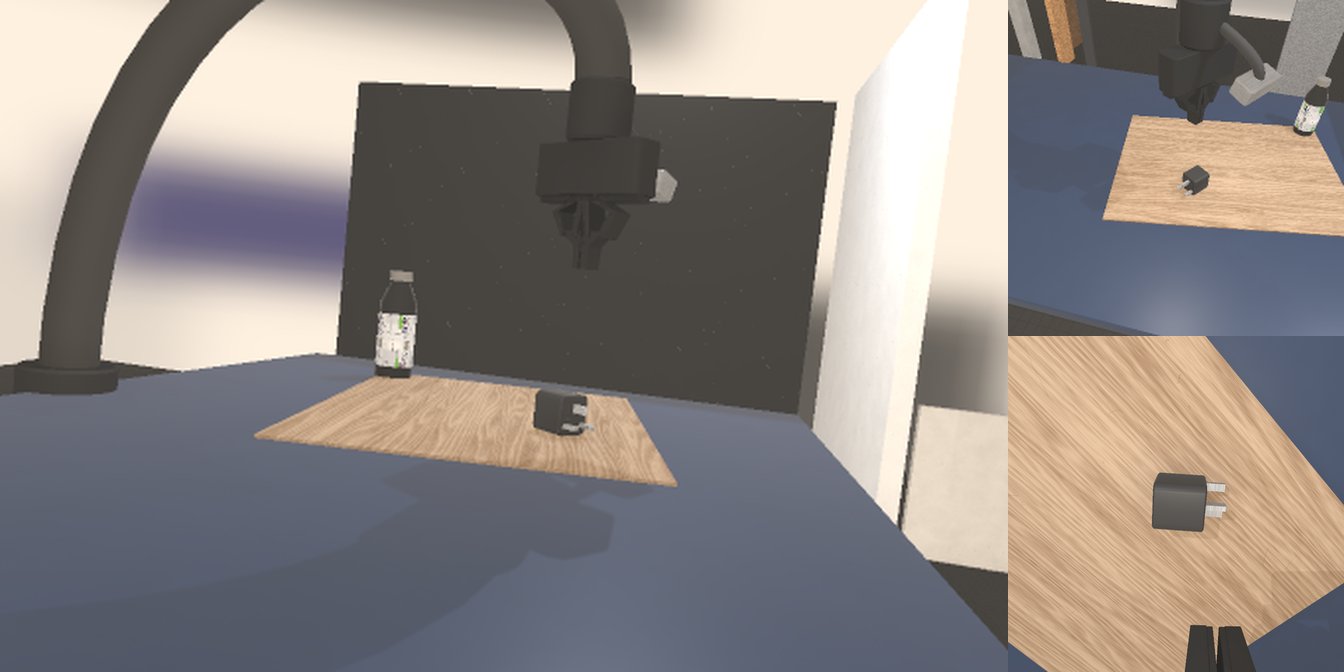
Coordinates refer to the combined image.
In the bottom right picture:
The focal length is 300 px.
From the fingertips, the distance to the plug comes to 0.125 meters.
